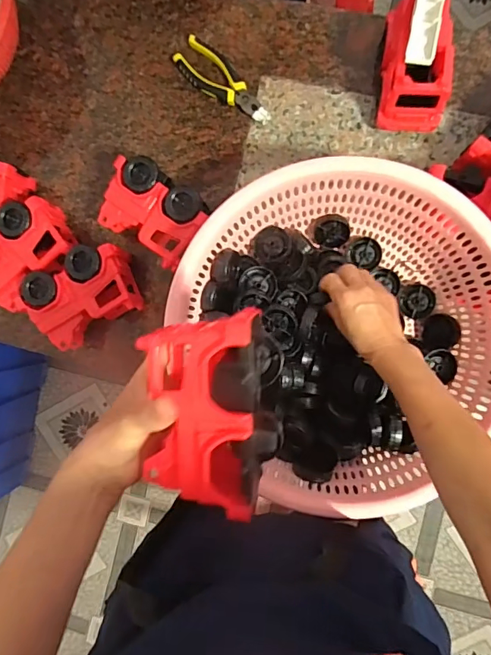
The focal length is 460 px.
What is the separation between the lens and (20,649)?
1.032ft

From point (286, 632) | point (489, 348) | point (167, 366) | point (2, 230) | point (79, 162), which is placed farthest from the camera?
point (79, 162)

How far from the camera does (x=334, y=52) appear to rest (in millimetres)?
654

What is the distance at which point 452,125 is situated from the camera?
0.64 metres

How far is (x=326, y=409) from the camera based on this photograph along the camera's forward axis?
1.873ft

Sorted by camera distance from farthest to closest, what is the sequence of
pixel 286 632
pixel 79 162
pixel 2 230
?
pixel 79 162 → pixel 2 230 → pixel 286 632

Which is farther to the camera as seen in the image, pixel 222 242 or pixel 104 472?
pixel 222 242

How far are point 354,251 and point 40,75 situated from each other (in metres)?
0.56

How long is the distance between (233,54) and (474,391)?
0.57 m

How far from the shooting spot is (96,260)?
23.62 inches

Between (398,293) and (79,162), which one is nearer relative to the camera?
(398,293)

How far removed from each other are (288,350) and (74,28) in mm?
598

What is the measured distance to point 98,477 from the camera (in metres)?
0.36

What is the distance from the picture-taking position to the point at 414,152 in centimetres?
63.6

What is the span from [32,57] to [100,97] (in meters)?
0.14

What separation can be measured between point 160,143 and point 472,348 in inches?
20.34

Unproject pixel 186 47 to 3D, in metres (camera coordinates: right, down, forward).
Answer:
(-0.087, -0.412, 0.674)

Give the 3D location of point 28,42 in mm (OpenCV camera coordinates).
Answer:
(-338, -444, 714)

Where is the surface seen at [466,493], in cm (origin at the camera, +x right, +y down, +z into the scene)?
(17.9, 13.4, 37.1)

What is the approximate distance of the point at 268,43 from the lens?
2.190 feet

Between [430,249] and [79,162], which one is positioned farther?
[79,162]

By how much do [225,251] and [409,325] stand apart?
0.27 meters

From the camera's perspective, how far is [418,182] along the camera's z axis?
1.687 feet
